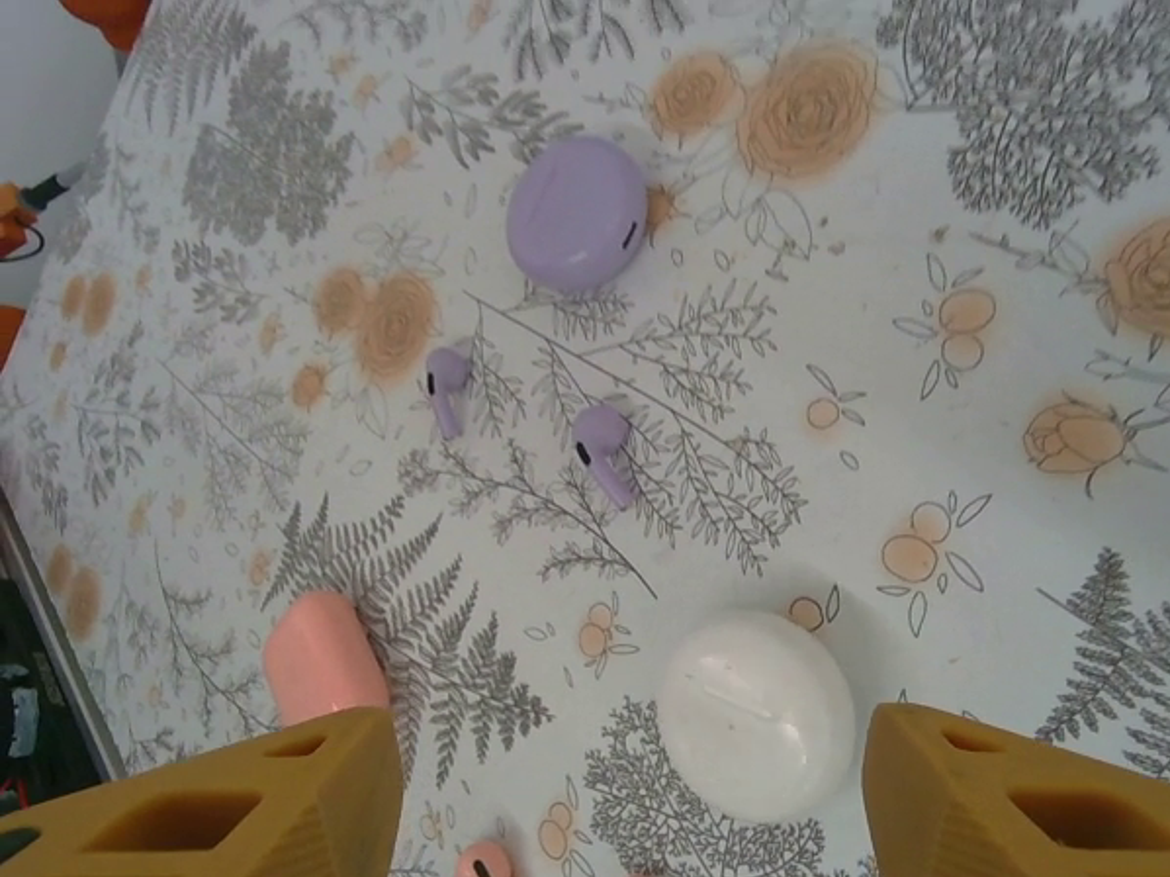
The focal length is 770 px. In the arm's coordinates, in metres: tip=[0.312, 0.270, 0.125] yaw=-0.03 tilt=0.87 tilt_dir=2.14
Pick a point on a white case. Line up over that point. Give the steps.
White case: pixel (754, 715)
Where the gripper would land: (888, 692)
Error right in the image ~ -0.026 m
Error up in the image ~ -0.005 m
Image right, in the arm's axes = (cos(yaw), sin(yaw)) = (cos(-0.03), sin(-0.03)) = (1.000, -0.030)
Image up, in the arm's axes = (-sin(yaw), cos(yaw)) = (0.030, 1.000)
Move = error right * image right + error up * image up = -0.026 * (1.000, -0.030) + (-0.005) * (0.030, 1.000) = (-0.026, -0.004) m
New position = tip + move = (0.312, 0.270) + (-0.026, -0.004) = (0.286, 0.266) m
Distance to move = sqrt((-0.026)**2 + (-0.004)**2) = 0.026 m
Already lined up (within 0.02 m)? 0.026 >= 0.02, so no
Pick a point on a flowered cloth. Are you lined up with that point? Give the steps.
Flowered cloth: pixel (1096, 486)
Where the gripper would land: (888, 692)
Error right in the image ~ 0.048 m
Error up in the image ~ 0.044 m
Image right, in the arm's axes = (cos(yaw), sin(yaw)) = (cos(-0.03), sin(-0.03)) = (1.000, -0.030)
Image up, in the arm's axes = (-sin(yaw), cos(yaw)) = (0.030, 1.000)
Move = error right * image right + error up * image up = 0.048 * (1.000, -0.030) + 0.044 * (0.030, 1.000) = (0.049, 0.043) m
New position = tip + move = (0.312, 0.270) + (0.049, 0.043) = (0.361, 0.313) m
Distance to move = sqrt(0.049**2 + 0.043**2) = 0.065 m
Lined up (within 0.02 m)? 0.065 >= 0.02, so no
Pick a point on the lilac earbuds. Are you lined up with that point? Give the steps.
Lilac earbuds: pixel (603, 451)
Where the gripper would land: (888, 692)
Error right in the image ~ -0.076 m
Error up in the image ~ 0.068 m
Image right, in the arm's axes = (cos(yaw), sin(yaw)) = (cos(-0.03), sin(-0.03)) = (1.000, -0.030)
Image up, in the arm's axes = (-sin(yaw), cos(yaw)) = (0.030, 1.000)
Move = error right * image right + error up * image up = -0.076 * (1.000, -0.030) + 0.068 * (0.030, 1.000) = (-0.074, 0.070) m
New position = tip + move = (0.312, 0.270) + (-0.074, 0.070) = (0.238, 0.340) m
Distance to move = sqrt((-0.074)**2 + 0.070**2) = 0.102 m
Lined up (within 0.02 m)? 0.102 >= 0.02, so no
